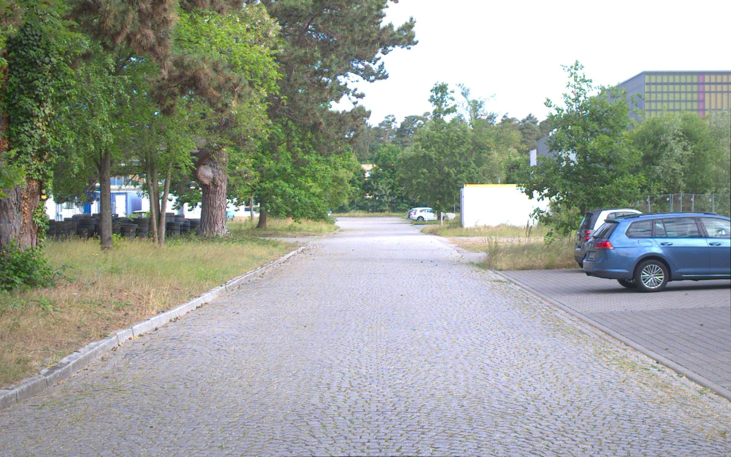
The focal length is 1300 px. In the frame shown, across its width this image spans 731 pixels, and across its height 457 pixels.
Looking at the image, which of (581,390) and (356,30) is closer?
(581,390)

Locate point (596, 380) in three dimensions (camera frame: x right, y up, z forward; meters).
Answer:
(2.16, -1.44, 12.04)

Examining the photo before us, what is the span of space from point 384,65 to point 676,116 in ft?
88.7

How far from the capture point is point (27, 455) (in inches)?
335

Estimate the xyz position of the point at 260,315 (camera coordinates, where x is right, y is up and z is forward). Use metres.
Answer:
(-1.53, -1.36, 19.43)

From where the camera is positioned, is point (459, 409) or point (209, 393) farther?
point (209, 393)

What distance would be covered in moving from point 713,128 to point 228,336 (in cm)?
6143

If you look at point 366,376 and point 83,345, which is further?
point 83,345

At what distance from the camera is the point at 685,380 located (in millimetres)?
12749

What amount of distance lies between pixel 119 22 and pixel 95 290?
432 cm

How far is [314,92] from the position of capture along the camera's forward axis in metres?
40.8

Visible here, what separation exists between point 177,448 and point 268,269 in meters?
24.9

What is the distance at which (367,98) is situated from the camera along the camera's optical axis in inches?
1937

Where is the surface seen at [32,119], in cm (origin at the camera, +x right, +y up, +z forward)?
(-481, 151, 1902)

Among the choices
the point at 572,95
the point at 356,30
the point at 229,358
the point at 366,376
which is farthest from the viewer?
the point at 356,30

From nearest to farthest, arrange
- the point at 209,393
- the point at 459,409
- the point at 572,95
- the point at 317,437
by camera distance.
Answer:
the point at 317,437, the point at 459,409, the point at 209,393, the point at 572,95

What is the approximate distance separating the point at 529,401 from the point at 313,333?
6.19 m

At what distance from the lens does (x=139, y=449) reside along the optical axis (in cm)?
853

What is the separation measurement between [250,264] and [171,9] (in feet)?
55.9

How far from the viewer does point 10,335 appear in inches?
552

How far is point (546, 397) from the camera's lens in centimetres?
1087

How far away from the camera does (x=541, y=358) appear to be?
13.9m

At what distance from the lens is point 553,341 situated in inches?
619
